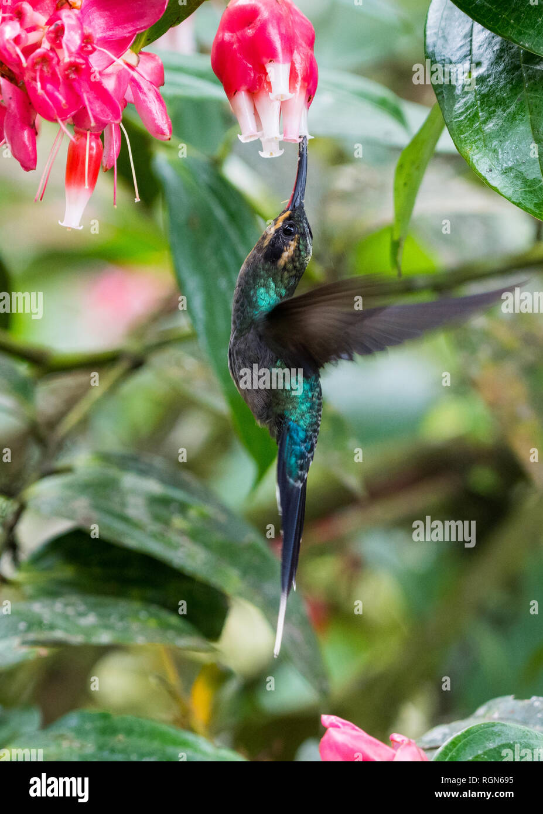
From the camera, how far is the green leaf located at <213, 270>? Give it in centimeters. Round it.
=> 39 cm
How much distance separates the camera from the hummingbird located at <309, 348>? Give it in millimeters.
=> 306 mm
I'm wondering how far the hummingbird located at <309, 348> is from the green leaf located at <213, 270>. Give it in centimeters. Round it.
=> 10 cm
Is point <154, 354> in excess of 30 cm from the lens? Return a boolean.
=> True
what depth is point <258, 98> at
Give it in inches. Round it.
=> 12 in
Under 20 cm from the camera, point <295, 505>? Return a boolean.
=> False
